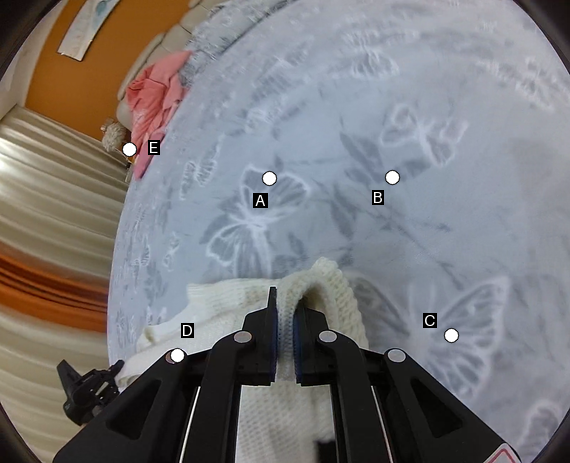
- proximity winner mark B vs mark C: Mark C.
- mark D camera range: 6 cm.
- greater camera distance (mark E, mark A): Mark E.
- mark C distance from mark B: 11 cm.
